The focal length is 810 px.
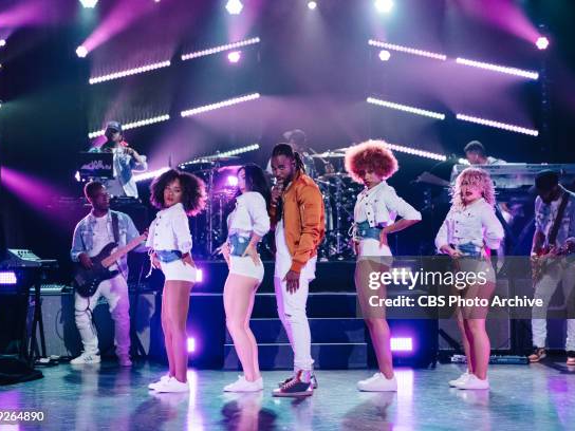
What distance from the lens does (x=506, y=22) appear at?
1189 centimetres

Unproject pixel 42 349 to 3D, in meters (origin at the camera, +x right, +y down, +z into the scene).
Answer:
(-2.67, 1.46, 8.86)

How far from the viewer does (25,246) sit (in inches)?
396

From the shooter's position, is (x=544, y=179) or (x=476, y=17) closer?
(x=544, y=179)

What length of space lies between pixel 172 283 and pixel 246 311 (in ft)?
2.05

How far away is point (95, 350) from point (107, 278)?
0.80m

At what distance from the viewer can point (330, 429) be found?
509 centimetres

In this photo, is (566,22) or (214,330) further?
(566,22)

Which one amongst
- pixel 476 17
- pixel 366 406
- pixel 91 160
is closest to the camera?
pixel 366 406

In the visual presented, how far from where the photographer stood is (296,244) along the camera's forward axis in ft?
20.7

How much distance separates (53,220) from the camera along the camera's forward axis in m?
10.2

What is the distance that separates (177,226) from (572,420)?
3240 mm

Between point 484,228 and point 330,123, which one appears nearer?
point 484,228

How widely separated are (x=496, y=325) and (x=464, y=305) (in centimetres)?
300

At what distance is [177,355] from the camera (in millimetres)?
6442

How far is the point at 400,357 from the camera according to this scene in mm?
8360

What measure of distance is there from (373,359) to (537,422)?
313 cm

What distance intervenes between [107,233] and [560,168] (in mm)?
5219

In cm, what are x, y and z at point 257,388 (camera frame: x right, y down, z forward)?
(-24, 139, 653)

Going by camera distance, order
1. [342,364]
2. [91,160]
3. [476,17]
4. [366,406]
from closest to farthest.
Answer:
[366,406] → [342,364] → [91,160] → [476,17]

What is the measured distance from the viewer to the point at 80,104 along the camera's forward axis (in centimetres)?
1046

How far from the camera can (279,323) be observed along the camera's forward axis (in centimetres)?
820

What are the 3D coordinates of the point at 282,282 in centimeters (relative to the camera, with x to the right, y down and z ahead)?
(-4, 52, 628)
